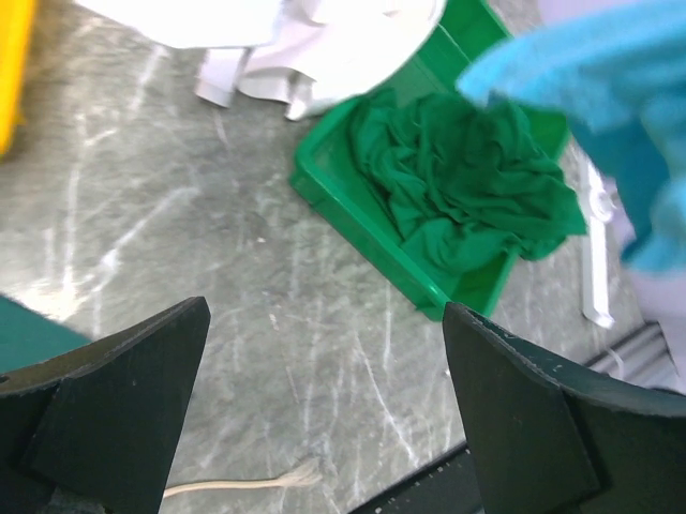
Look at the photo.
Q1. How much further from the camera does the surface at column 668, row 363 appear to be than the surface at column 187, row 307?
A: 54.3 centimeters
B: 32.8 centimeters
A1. A: 54.3 centimeters

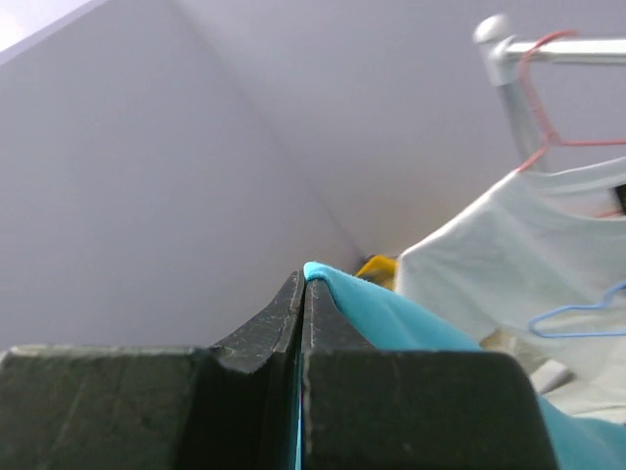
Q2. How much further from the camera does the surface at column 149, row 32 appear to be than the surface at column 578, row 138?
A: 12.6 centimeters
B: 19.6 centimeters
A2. B: 19.6 centimeters

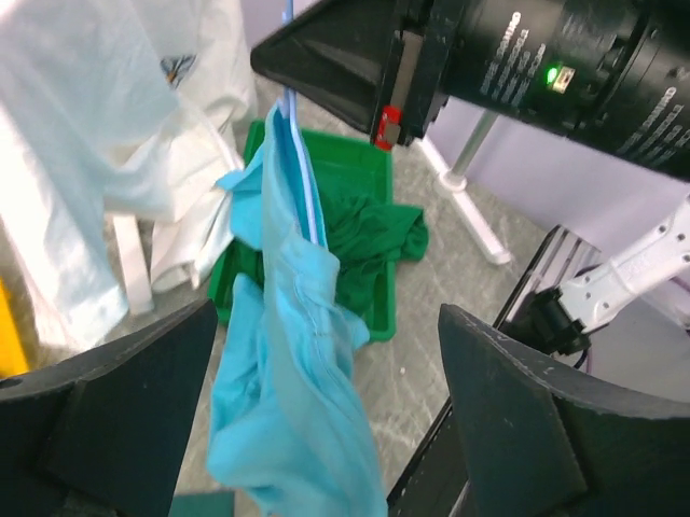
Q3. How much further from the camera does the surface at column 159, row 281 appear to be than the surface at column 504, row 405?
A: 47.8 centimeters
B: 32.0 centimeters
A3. A: 47.8 centimeters

